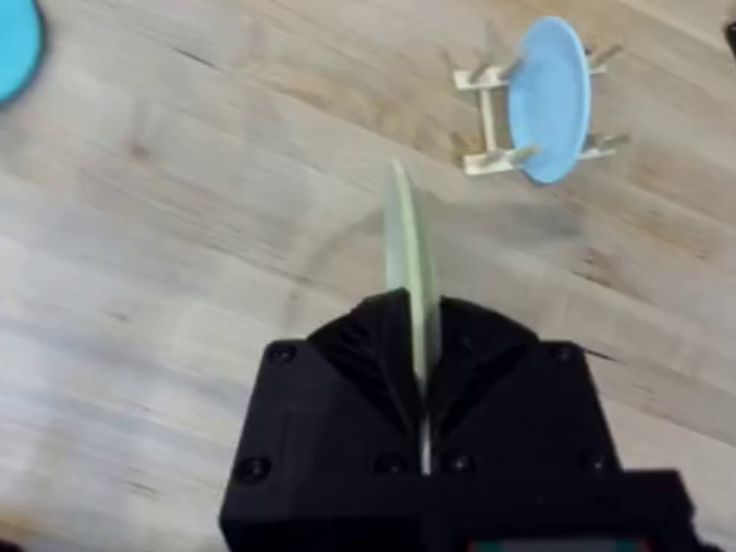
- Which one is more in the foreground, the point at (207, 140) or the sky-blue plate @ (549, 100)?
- the sky-blue plate @ (549, 100)
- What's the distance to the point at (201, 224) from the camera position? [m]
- 0.456 m
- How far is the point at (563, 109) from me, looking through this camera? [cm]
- 37.1 cm
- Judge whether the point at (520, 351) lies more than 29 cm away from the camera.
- no
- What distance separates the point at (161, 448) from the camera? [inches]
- 18.5 in
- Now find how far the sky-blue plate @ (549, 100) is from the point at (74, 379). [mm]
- 420 mm
